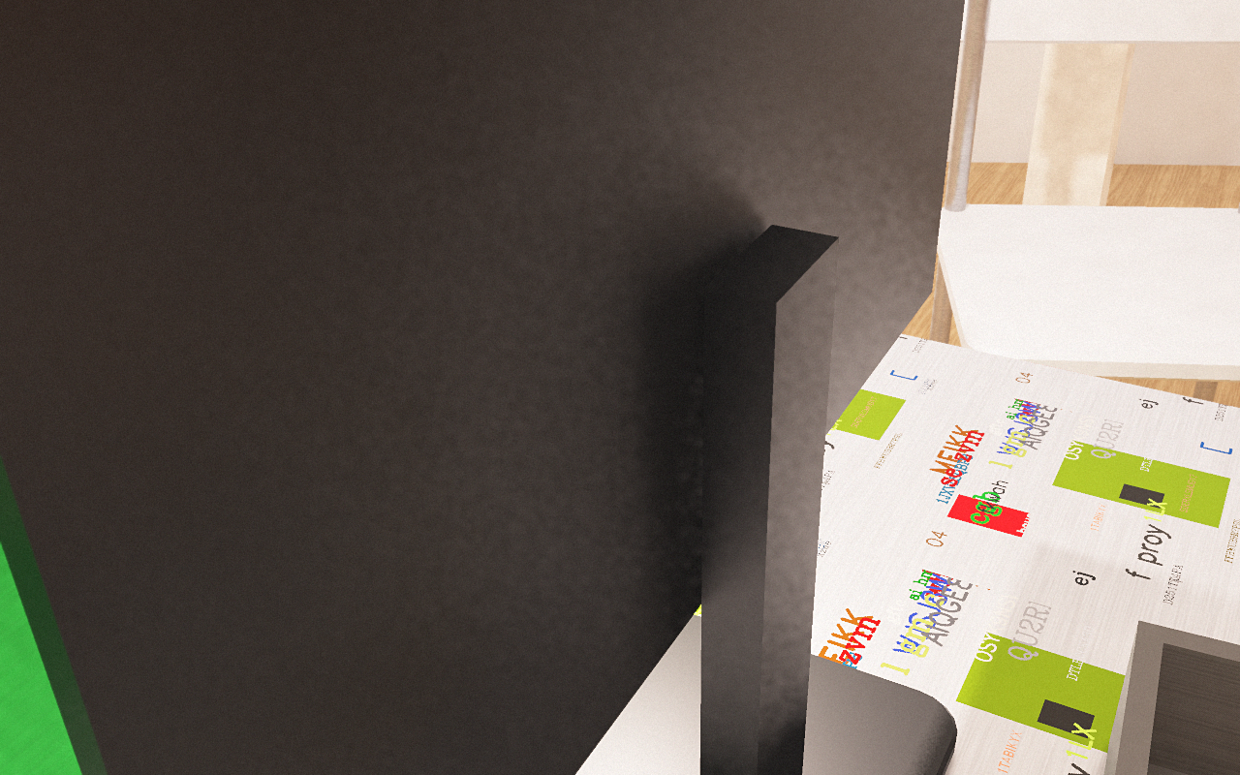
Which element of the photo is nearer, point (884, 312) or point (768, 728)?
point (768, 728)

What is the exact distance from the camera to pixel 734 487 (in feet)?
1.44

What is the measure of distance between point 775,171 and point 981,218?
4.310ft

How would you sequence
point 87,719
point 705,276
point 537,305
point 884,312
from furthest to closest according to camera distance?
1. point 884,312
2. point 705,276
3. point 537,305
4. point 87,719

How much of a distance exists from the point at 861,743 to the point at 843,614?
0.10 metres

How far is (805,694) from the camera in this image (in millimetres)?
544

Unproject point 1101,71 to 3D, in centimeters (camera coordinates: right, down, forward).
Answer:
(86.6, -56.8, 227.4)

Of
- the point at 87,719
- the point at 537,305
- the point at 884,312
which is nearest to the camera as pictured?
the point at 87,719

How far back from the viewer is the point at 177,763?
238mm

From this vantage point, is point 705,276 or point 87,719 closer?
point 87,719

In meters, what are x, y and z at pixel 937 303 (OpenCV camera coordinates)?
(0.445, -0.117, 1.774)

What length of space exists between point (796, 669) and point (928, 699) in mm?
129

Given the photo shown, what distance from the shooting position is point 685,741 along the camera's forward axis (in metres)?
0.60

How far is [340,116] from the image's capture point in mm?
237

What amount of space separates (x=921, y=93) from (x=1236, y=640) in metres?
0.33

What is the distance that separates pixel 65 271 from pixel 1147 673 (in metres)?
0.48

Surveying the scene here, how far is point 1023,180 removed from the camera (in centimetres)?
298.4

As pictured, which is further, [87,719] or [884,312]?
[884,312]

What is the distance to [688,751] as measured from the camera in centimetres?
59.3

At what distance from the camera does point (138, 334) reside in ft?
0.68

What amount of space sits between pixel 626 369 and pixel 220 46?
18.5cm

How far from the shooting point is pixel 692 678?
634mm

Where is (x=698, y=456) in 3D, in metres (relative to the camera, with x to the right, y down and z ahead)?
(0.027, 0.024, 0.441)
